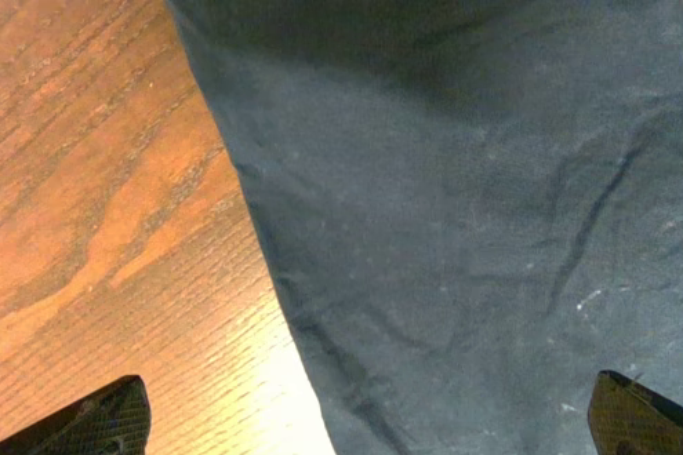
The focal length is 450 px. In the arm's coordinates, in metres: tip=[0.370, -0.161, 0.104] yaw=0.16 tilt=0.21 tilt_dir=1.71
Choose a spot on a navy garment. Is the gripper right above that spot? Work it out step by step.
Navy garment: pixel (525, 163)
Spot straight below the gripper: (365, 271)
Offset right in the picture ≈ 0.061 m
Offset up in the picture ≈ 0.049 m
Picture right, in the arm's axes = (cos(yaw), sin(yaw)) = (cos(0.16), sin(0.16)) = (0.987, 0.159)
Picture up, in the arm's axes = (-sin(yaw), cos(yaw)) = (-0.159, 0.987)
Move = offset right × picture right + offset up × picture up = 0.061 × (0.987, 0.159) + 0.049 × (-0.159, 0.987) = (0.052, 0.058) m
Goal = tip + move = (0.370, -0.161) + (0.052, 0.058) = (0.422, -0.103) m
Distance to move = √(0.052² + 0.058²) = 0.078 m
Lined up (within 0.02 m)? 0.078 ≥ 0.02, so no
